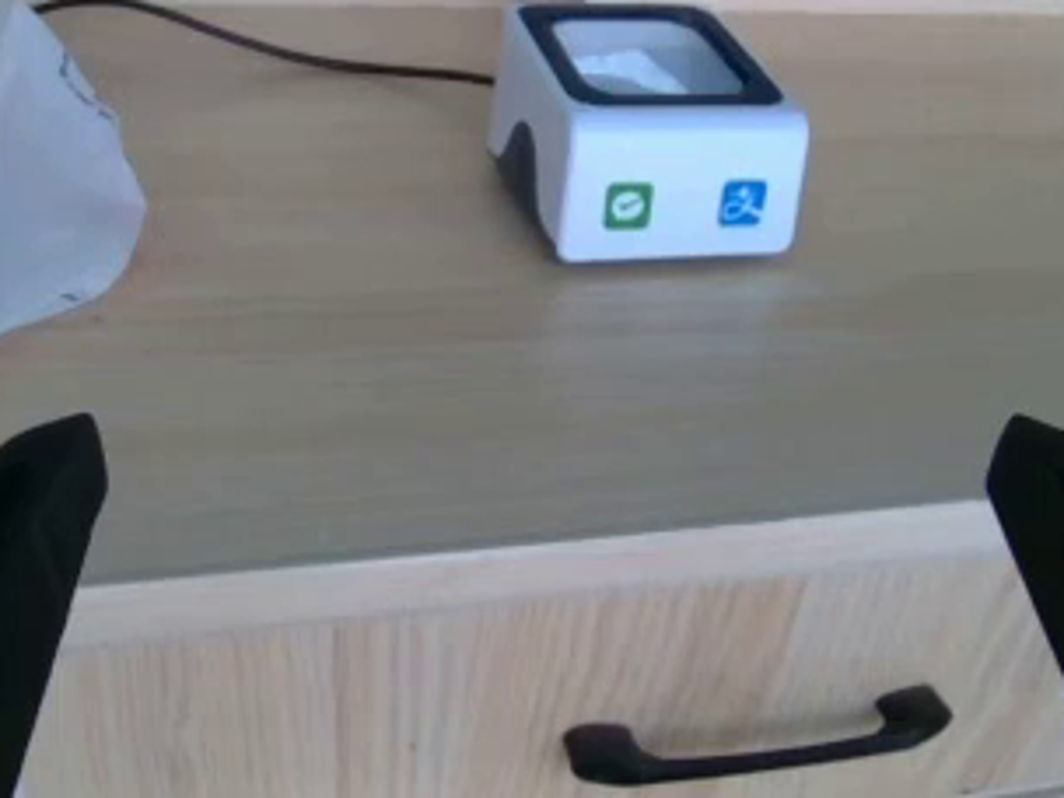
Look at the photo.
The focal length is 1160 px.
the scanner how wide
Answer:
12.3cm
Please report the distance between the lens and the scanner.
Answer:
39.7cm
